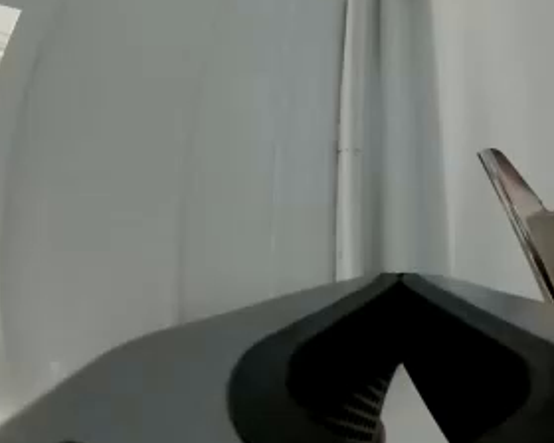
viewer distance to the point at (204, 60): 88.8 cm
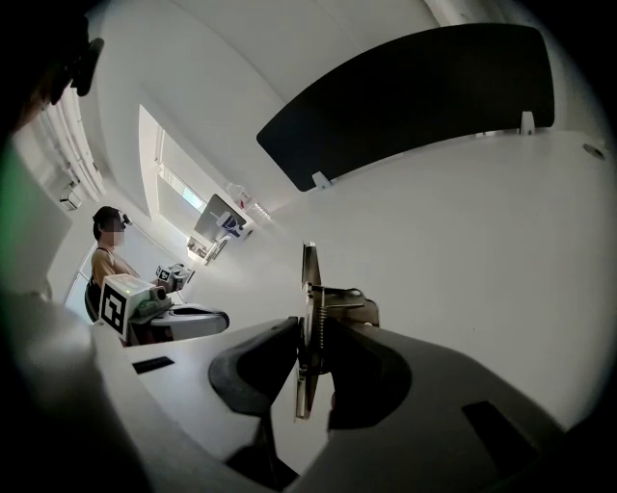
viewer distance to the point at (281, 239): 41.8 cm
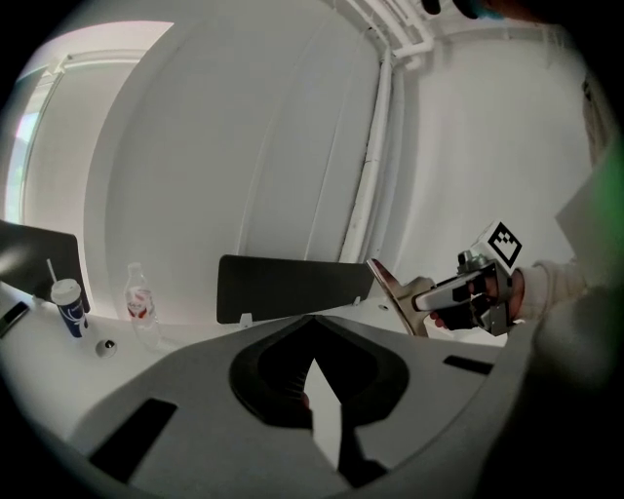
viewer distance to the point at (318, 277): 57.8 cm
